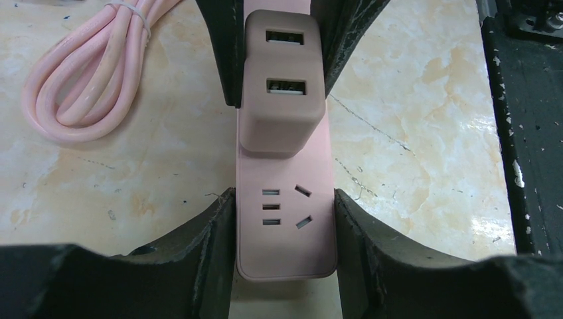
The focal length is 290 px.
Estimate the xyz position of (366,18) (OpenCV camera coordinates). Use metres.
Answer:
(0.023, -0.040, 0.081)

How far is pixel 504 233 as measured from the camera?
6.43 inches

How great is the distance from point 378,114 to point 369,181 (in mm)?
48

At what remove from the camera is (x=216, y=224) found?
96mm

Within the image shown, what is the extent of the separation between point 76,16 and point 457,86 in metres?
0.274

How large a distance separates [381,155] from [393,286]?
12.3 cm

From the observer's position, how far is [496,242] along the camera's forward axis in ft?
0.527

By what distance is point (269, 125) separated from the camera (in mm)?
91

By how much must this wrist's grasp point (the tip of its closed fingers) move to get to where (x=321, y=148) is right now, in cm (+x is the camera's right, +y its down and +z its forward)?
(1.6, -2.4, -1.7)

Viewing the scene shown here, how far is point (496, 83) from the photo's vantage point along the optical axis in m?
0.212

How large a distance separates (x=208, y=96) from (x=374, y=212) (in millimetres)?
123

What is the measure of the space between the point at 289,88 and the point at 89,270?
72 millimetres

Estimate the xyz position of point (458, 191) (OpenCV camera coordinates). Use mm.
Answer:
(104, 19, 172)

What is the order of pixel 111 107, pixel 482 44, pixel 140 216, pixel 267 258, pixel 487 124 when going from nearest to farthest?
pixel 267 258, pixel 140 216, pixel 111 107, pixel 487 124, pixel 482 44

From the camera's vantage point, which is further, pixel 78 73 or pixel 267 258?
pixel 78 73

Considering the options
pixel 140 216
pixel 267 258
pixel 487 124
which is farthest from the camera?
pixel 487 124

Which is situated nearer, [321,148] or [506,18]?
[321,148]

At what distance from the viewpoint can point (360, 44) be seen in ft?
0.701

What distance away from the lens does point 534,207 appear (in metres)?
0.170

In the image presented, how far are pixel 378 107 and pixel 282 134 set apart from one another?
11.6 cm

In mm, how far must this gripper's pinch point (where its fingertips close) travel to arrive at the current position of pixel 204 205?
44

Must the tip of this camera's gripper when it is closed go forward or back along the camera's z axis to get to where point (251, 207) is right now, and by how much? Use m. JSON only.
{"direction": "back", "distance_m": 0.028}

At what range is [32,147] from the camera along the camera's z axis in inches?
6.17

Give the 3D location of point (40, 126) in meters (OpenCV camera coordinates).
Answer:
(-0.133, -0.018, 0.154)

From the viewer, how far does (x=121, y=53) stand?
176 mm

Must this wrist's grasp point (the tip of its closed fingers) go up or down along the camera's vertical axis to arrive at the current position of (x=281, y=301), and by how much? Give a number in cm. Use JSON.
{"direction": "down", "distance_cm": 4.9}

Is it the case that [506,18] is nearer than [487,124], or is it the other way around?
[487,124]
